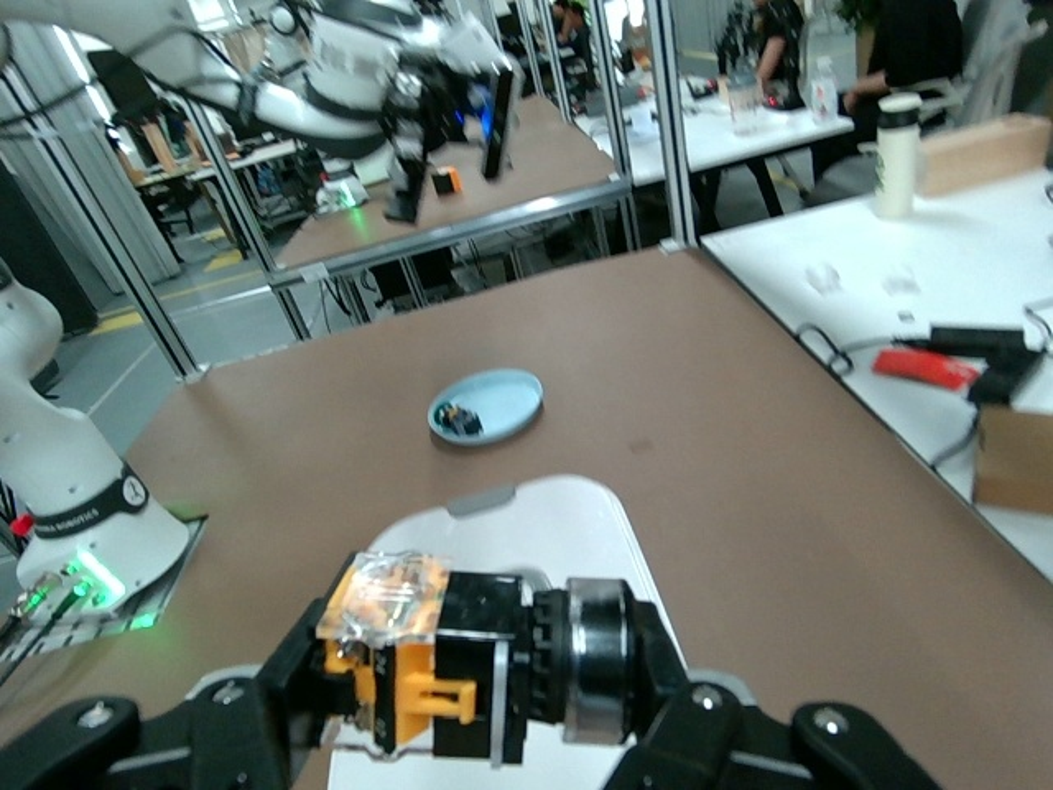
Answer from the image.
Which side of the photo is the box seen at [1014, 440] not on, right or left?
left
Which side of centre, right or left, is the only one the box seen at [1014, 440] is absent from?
left
